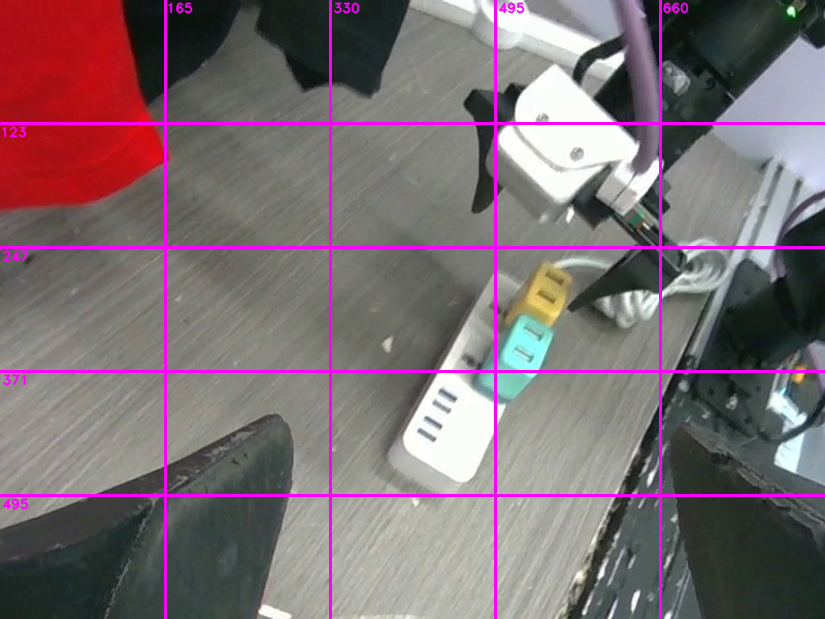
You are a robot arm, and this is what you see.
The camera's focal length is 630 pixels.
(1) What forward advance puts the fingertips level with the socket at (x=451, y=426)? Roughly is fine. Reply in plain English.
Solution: It's 13 centimetres.
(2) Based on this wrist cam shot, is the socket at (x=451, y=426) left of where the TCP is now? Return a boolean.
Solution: true
